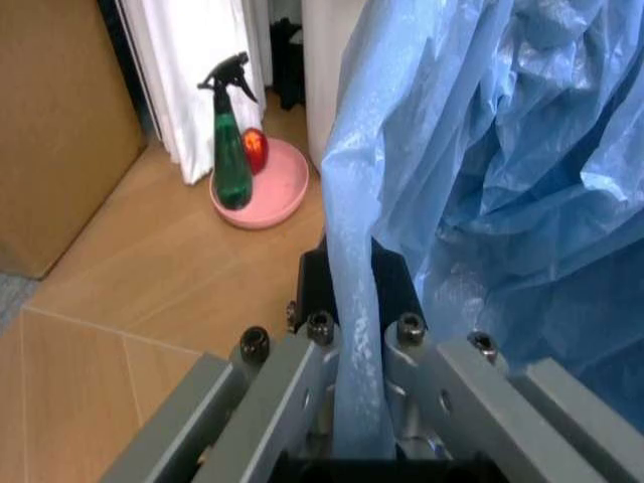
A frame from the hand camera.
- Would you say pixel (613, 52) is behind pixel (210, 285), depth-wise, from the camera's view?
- No.
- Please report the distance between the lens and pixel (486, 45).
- About 0.149 m.
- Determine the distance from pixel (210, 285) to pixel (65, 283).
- Estimated: 0.269 m.
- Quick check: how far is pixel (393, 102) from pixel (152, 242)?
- Straight line: 0.654 m.
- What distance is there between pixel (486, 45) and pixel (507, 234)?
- About 0.107 m apart.
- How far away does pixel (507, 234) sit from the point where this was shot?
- Approximately 0.219 m.
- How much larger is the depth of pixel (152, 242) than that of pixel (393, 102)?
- Just about 0.549 m.
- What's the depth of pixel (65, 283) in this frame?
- 0.600 m or so.
